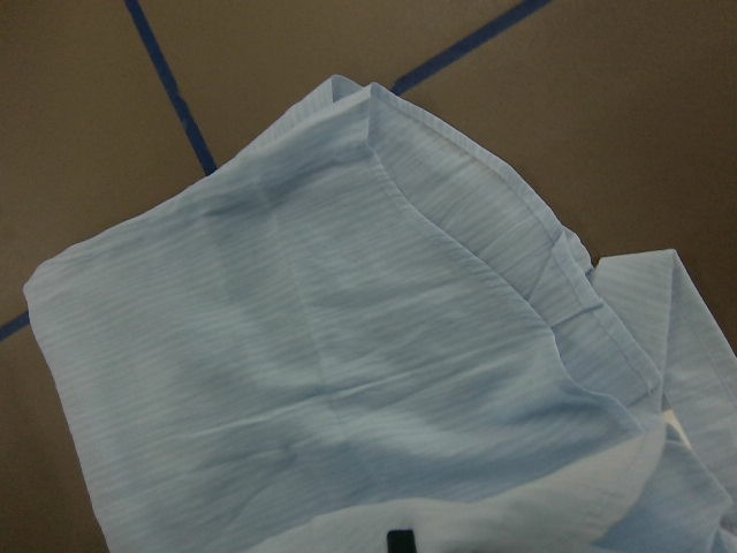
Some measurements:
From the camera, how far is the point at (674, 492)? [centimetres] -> 26.9 cm
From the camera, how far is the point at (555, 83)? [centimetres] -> 31.1 cm
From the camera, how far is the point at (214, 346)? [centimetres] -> 35.1 cm
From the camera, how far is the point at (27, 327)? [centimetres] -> 39.0 cm
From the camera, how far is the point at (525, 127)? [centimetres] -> 31.3 cm
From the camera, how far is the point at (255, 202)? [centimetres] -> 34.9 cm
